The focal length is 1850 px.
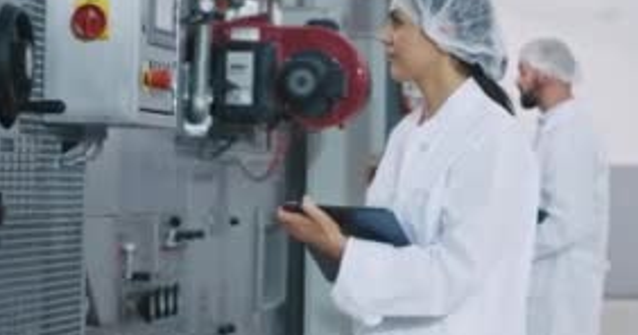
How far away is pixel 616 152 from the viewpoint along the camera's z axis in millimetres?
16573

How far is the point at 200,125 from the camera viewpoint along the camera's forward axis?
514 centimetres

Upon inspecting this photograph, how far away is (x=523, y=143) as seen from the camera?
3088mm

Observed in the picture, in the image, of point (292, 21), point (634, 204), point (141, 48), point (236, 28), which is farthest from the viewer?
point (634, 204)

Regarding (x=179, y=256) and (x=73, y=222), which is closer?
(x=73, y=222)

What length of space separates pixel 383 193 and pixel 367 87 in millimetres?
2698

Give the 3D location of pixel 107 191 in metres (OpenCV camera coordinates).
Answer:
(-0.50, 0.06, 4.37)

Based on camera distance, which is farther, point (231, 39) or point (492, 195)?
point (231, 39)

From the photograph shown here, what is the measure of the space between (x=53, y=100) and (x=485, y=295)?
1053mm

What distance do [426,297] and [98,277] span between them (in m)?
1.54

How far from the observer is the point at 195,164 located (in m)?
5.22

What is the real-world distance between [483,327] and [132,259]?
1698 millimetres

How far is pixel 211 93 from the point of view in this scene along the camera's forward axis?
211 inches

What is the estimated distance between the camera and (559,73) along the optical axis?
18.4 ft

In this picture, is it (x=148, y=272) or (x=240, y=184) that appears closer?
(x=148, y=272)

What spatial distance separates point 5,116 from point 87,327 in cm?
93

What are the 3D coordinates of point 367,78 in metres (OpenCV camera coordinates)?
(0.16, -0.28, 5.91)

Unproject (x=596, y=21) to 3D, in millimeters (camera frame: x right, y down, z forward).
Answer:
(2468, -1300, 16479)

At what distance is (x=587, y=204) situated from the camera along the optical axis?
5.40 meters

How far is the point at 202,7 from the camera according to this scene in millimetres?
5069

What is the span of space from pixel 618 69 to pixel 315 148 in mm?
10229

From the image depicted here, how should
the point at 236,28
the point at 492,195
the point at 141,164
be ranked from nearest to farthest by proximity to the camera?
the point at 492,195
the point at 141,164
the point at 236,28

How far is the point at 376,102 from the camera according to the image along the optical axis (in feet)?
21.8
